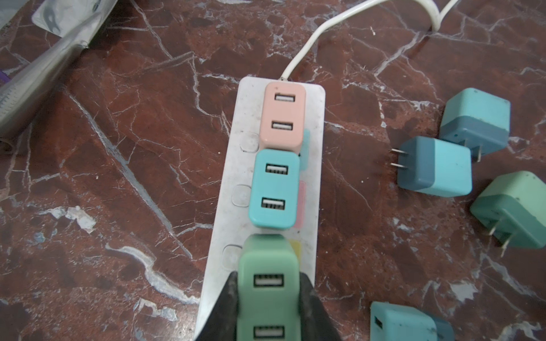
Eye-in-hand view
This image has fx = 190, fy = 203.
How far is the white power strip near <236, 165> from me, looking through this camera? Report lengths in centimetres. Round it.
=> 15 centimetres
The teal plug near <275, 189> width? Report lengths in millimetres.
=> 25 millimetres
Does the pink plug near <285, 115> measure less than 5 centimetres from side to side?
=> Yes
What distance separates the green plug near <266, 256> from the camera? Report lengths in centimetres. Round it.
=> 8 centimetres
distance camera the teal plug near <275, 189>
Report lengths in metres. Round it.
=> 0.10 metres
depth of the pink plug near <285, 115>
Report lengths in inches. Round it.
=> 4 inches
